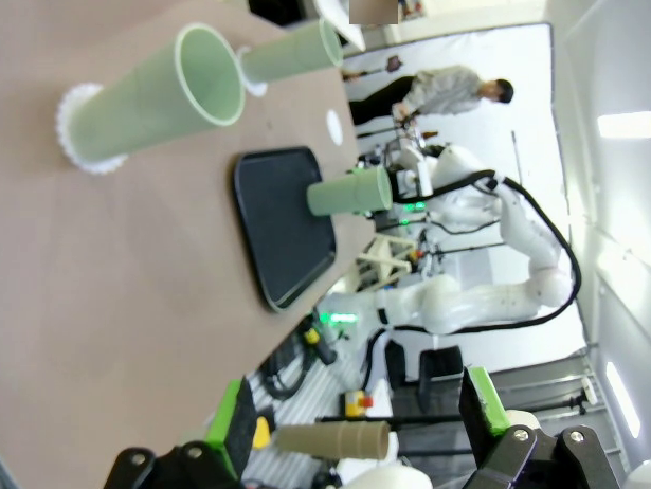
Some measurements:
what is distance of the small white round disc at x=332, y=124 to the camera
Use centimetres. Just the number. 104.1
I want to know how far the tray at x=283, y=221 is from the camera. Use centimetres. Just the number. 70.1
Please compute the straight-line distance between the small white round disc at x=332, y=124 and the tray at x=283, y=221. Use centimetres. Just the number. 46.1
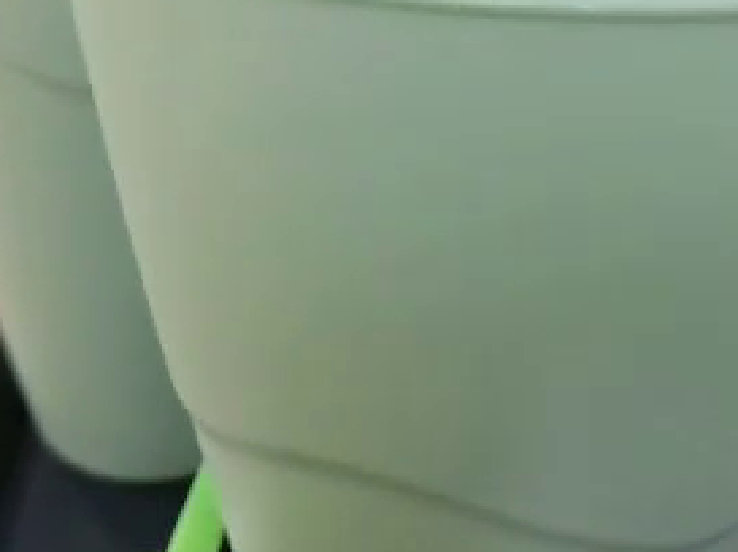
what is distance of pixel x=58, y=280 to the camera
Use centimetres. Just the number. 18.8
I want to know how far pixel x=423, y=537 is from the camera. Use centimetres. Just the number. 8.1
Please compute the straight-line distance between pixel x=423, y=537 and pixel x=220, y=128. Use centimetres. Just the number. 4.0
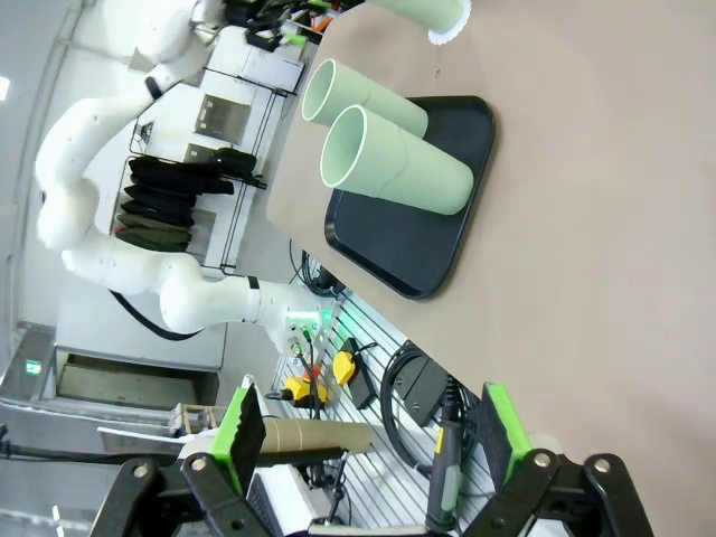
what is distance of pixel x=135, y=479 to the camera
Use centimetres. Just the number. 8.3
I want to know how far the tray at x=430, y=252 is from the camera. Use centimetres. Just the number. 47.7
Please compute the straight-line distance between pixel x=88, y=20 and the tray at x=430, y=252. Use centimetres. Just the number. 330.8
